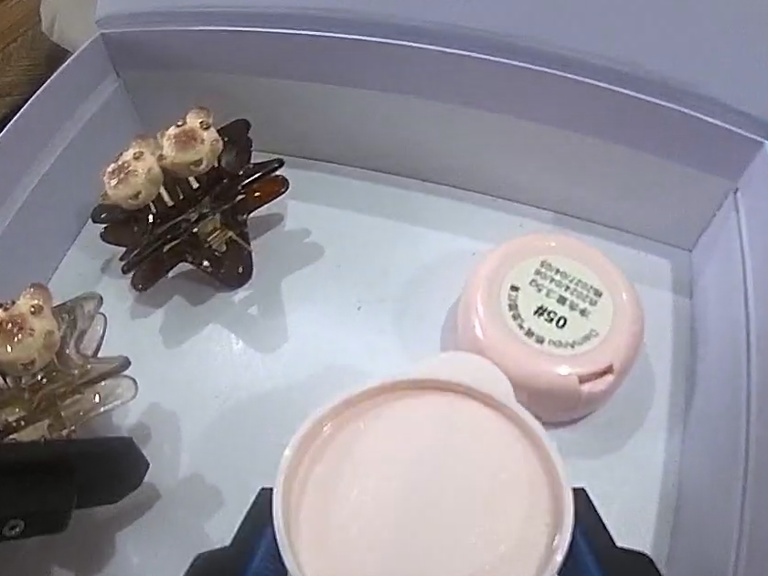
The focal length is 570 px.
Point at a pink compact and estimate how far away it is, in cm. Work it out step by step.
Pixel: (544, 307)
Opposite edges: (483, 259), (622, 381)
Apparent span = √((622 - 483)² + (381 - 259)²) = 185 px
Real span ≈ 4.8 cm
Distance from the camera = focal length · real span / apparent span = 570 · 4.8 / 185 = 14.8 cm
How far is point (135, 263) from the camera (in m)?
0.145
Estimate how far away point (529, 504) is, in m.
0.099
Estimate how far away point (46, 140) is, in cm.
15.0
